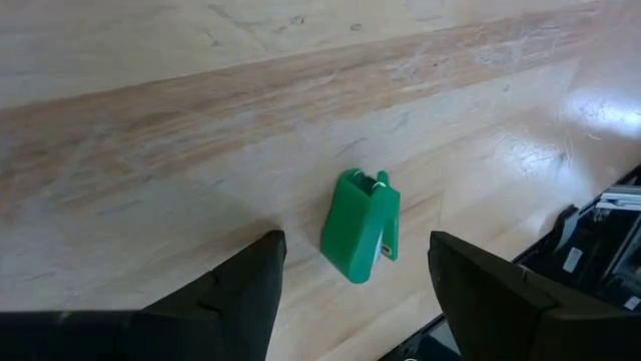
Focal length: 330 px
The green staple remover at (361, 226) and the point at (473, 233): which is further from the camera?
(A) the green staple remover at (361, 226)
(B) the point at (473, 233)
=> B
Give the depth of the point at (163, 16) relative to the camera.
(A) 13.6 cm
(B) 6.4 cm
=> B
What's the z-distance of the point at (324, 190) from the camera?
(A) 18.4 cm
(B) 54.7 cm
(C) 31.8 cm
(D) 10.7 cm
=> D
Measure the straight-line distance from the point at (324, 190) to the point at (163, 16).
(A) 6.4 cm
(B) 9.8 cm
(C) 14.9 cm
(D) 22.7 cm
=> A
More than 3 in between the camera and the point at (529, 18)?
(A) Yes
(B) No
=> A
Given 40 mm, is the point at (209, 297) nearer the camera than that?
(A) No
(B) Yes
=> A
